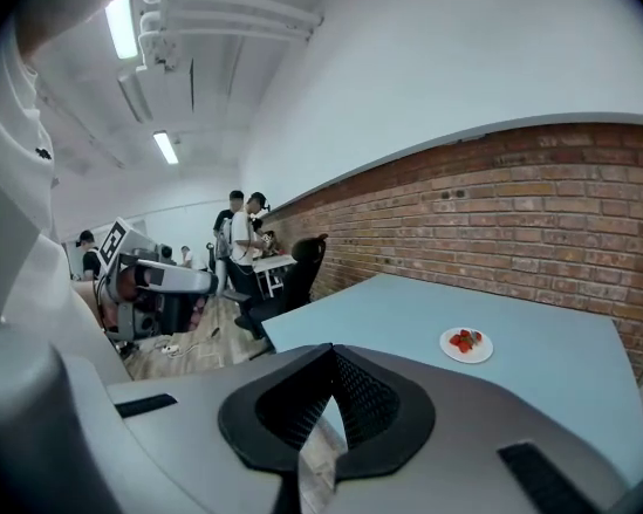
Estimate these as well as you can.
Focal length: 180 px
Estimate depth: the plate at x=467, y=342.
360 millimetres

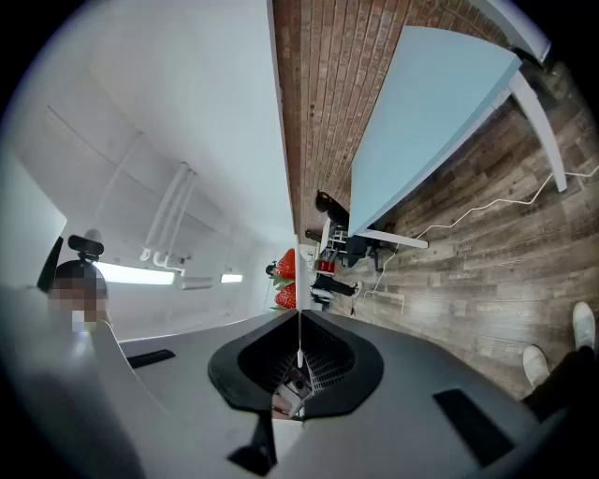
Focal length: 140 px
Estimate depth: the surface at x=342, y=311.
2773 millimetres

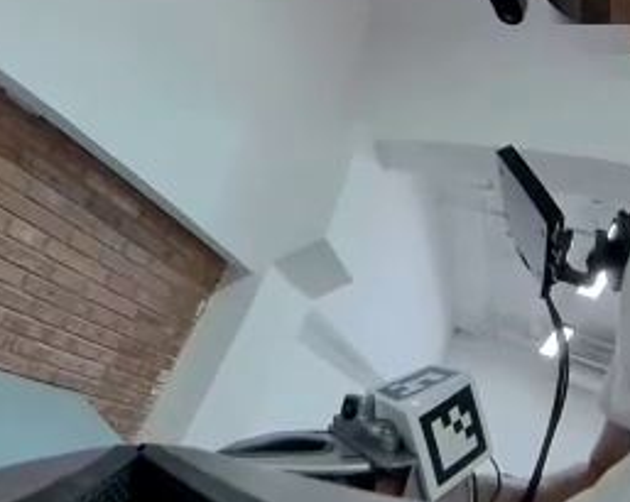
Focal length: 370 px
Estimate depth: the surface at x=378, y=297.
2552 millimetres

